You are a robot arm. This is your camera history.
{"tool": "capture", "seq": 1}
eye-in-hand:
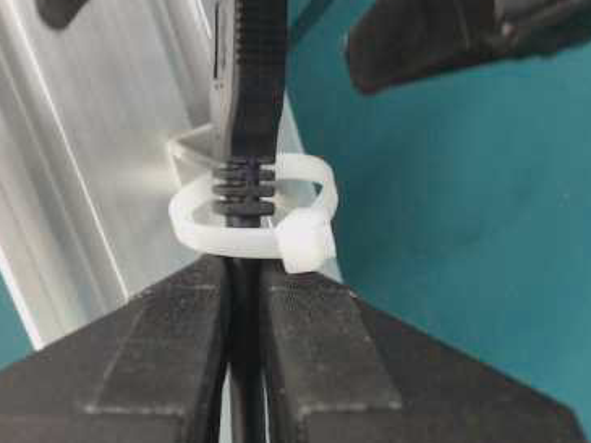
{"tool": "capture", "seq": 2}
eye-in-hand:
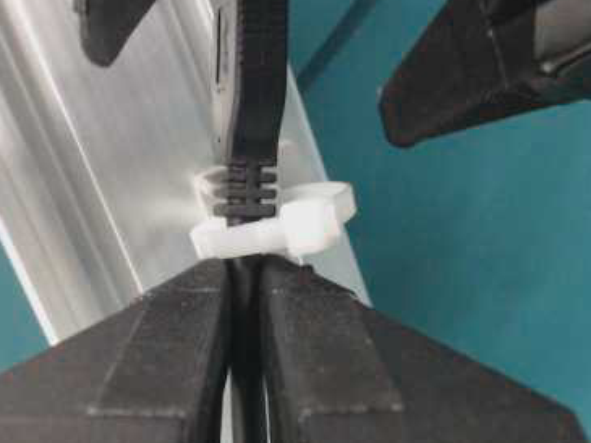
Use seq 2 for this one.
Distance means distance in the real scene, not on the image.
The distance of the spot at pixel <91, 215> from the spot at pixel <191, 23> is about 4.0 centimeters.
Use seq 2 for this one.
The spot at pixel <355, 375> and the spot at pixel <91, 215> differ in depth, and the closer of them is the spot at pixel <355, 375>.
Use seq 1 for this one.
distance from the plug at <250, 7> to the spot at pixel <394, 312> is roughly 12.2 centimeters
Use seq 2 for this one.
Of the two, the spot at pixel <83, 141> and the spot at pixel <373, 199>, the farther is the spot at pixel <373, 199>.
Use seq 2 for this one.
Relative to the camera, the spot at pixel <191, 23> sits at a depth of 19.2 centimeters.
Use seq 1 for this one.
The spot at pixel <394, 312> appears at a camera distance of 24.8 centimeters.
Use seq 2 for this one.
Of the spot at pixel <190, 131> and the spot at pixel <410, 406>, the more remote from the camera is the spot at pixel <190, 131>.
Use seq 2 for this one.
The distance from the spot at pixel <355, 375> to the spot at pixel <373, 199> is 14.5 centimeters.
